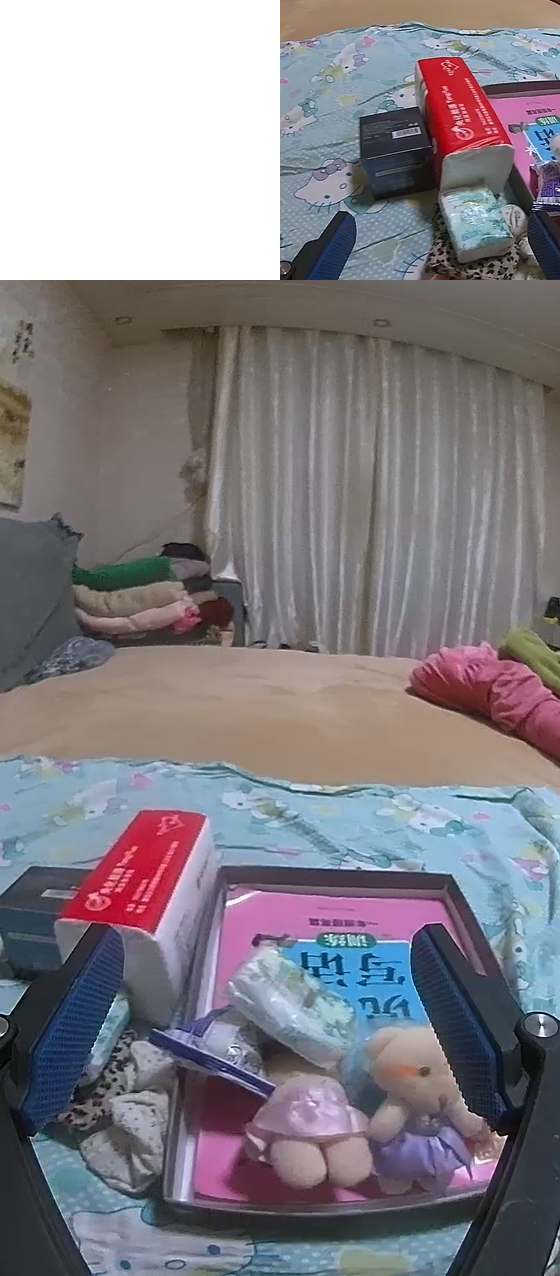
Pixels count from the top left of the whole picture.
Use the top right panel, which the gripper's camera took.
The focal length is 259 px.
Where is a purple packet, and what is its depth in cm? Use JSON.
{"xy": [551, 187], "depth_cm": 24.3}
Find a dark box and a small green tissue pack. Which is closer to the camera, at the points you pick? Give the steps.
Dark box: at (396, 154), depth ≈ 25.5 cm
Small green tissue pack: at (474, 225), depth ≈ 21.8 cm
Compare the depths: 21.8 < 25.5
Closer: small green tissue pack
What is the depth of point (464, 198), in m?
0.246
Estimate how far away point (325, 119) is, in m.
0.364
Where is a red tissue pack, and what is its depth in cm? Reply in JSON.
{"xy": [463, 120], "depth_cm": 25.8}
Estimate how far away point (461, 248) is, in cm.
20.2
